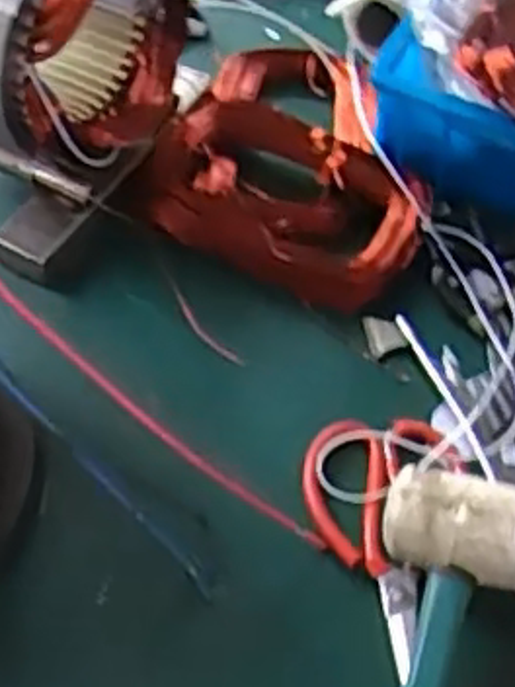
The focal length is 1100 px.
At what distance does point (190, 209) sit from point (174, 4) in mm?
128

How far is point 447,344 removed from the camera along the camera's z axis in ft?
2.16

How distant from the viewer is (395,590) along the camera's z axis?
0.56m

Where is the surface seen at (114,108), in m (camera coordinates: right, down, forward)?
(-0.089, -0.146, 0.677)

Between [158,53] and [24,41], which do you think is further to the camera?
[158,53]

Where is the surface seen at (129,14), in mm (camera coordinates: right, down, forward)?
(-80, -206, 678)

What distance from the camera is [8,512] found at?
1.866 feet

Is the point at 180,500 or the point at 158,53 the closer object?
the point at 180,500

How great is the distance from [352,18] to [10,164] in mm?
274

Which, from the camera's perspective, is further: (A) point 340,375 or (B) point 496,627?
(A) point 340,375

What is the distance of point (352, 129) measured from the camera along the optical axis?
742mm

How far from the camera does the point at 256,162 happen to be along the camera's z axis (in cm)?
72.7

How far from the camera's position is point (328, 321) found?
2.193ft

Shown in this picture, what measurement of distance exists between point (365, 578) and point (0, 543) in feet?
0.61

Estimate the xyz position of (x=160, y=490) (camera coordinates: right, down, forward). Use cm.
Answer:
(-4.9, 7.5, 56.7)

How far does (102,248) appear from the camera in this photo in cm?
65.1

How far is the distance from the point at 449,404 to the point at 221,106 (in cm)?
27.0

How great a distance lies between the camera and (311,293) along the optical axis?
26.38 inches

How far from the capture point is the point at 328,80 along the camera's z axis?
790 mm

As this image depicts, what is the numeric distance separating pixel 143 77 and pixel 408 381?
252mm

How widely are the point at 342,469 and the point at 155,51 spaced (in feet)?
0.96
